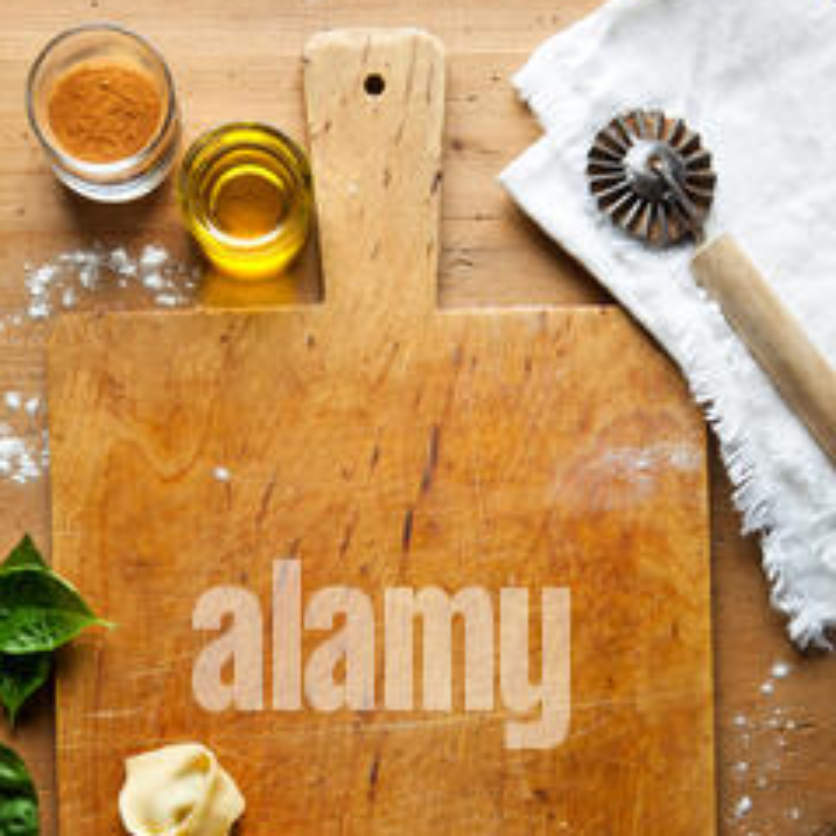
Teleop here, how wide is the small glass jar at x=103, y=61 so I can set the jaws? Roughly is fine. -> 5 cm
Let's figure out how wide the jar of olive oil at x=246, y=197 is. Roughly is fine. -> 4 cm
